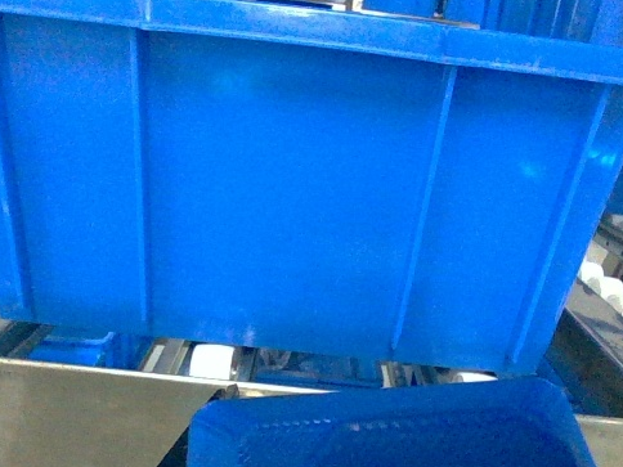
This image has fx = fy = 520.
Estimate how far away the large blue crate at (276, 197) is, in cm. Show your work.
True span ≈ 16.7 cm
Endpoints: (260, 346), (298, 8)
Apparent span = √((298 - 260)² + (346 - 8)²) = 340 px
Depth = focal length × true span / apparent span = 520 × 16.7 / 340 = 25.5 cm
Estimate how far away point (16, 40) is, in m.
0.220
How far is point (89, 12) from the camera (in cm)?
20.5
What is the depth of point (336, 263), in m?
0.264
